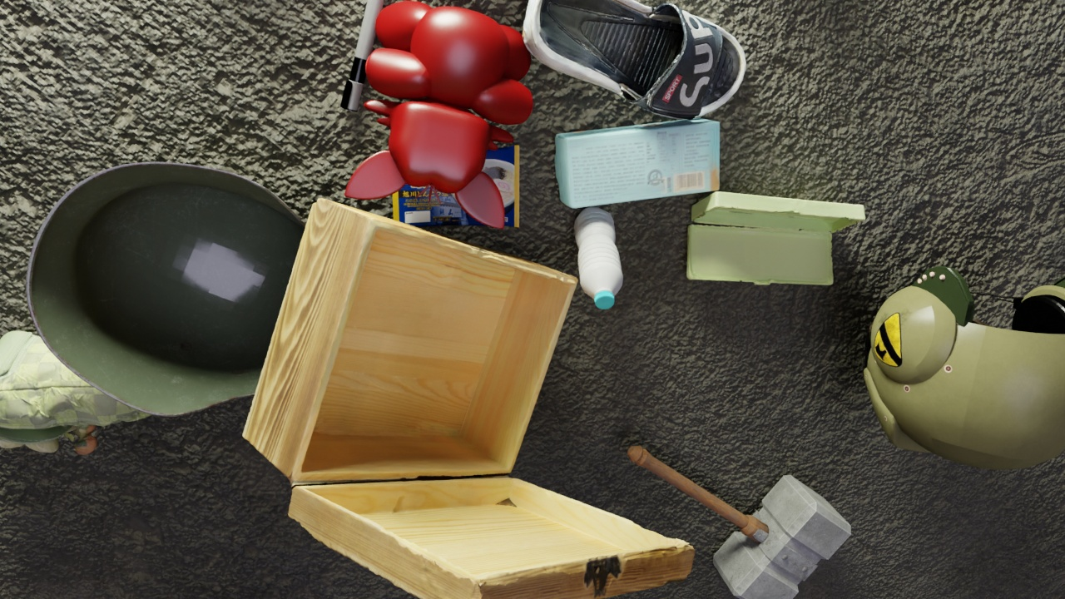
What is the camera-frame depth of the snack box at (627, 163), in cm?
82.3
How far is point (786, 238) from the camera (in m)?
0.827
